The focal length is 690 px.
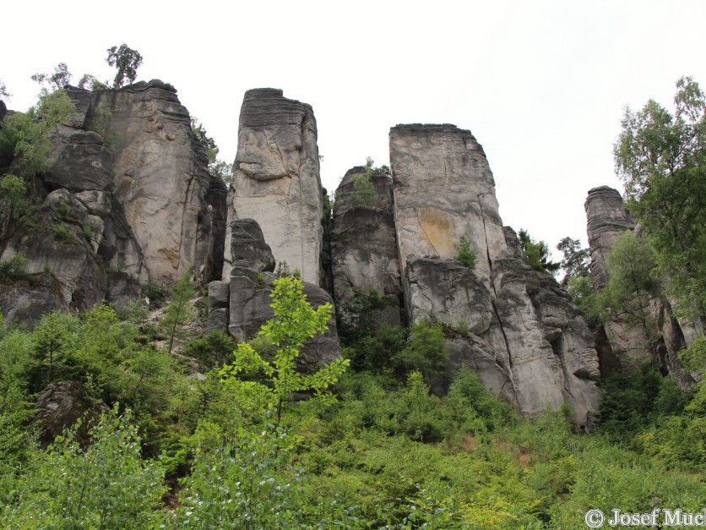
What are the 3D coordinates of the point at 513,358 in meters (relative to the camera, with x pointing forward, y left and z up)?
(32.19, -7.50, -4.39)

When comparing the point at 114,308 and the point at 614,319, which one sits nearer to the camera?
the point at 114,308

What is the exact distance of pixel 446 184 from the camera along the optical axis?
40.0m

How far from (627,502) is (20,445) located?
1240cm

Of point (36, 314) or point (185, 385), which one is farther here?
point (36, 314)

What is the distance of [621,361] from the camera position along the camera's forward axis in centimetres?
3573

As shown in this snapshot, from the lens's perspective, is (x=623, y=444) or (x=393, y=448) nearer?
(x=393, y=448)

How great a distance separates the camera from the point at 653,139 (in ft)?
78.4

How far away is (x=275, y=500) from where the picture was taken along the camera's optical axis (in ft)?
25.6

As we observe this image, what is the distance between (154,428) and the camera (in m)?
15.9

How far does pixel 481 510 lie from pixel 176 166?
30599 mm

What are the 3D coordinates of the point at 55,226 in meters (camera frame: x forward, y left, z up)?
(29.97, 13.02, 1.66)

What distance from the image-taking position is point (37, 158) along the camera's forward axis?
108ft

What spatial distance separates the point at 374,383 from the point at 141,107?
23989 mm

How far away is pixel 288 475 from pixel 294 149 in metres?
32.0

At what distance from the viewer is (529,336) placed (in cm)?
3285

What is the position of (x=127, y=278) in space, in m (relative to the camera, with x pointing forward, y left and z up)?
(32.39, 10.63, -0.64)

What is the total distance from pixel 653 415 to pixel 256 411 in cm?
2216

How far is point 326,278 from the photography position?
3768 cm

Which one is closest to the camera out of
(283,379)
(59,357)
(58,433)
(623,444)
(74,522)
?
(74,522)

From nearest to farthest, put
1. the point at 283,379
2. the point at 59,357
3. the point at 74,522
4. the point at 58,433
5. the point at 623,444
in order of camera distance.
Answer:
the point at 74,522 → the point at 283,379 → the point at 58,433 → the point at 59,357 → the point at 623,444

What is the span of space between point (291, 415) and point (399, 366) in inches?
750

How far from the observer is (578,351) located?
33.8 m
